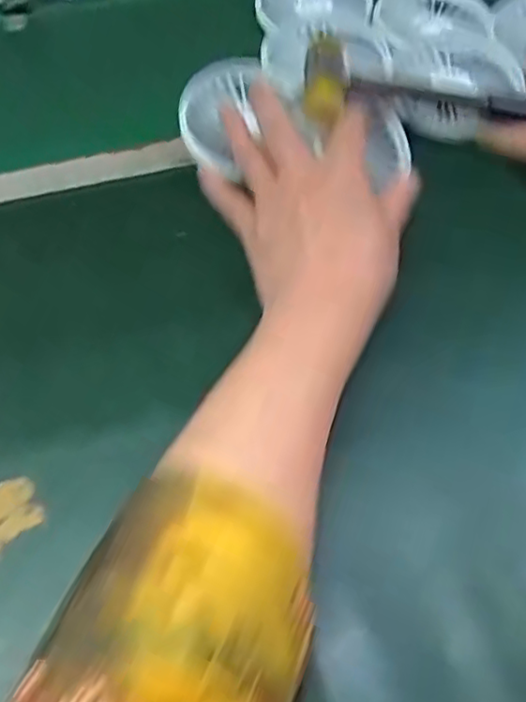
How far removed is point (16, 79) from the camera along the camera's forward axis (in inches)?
20.97

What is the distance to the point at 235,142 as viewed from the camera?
14.43 inches

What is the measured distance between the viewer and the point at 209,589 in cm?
21.3

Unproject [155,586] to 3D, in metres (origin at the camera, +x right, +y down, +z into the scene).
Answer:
(-0.035, 0.075, 0.208)

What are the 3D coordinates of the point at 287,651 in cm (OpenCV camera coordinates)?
(0.8, 10.5, 23.1)

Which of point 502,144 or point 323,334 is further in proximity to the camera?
point 502,144

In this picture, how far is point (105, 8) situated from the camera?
0.497m

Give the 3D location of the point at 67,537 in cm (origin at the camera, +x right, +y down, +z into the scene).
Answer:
(-8.9, 8.5, 29.2)

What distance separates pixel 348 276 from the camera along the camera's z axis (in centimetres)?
31.8

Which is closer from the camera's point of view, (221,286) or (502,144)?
(221,286)

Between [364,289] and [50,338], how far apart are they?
0.167 m

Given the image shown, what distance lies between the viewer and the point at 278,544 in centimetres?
24.6

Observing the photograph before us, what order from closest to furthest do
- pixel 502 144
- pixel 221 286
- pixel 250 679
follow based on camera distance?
pixel 250 679
pixel 221 286
pixel 502 144

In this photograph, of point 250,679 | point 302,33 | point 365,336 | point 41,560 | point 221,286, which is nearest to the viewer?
point 250,679

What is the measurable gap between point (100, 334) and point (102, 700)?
19.6cm

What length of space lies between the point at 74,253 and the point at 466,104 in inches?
9.67

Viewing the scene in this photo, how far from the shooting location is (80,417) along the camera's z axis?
317 millimetres

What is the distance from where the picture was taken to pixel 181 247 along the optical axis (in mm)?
362

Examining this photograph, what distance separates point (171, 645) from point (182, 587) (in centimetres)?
1.9

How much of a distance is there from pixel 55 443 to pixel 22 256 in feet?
0.382

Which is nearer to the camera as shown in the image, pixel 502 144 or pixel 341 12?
pixel 502 144

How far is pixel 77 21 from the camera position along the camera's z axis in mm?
506

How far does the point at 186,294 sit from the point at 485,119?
20.7 centimetres
